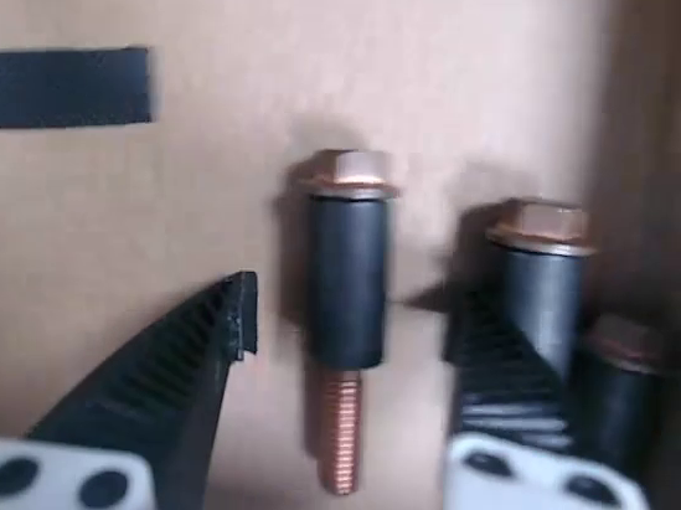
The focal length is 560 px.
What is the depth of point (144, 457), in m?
0.081
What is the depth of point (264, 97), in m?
0.129
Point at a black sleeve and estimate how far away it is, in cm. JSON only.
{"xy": [347, 276], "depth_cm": 11.9}
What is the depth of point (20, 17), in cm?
12.7
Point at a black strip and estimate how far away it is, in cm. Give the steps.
Position in the image: (45, 86)
Endpoints: (46, 50), (48, 128)
Apparent size = √((48 - 46)² + (128 - 50)²) = 78 px
True size ≈ 1.8 cm
Depth = focal length · true size / apparent size = 560 · 1.8 / 78 = 12.9 cm
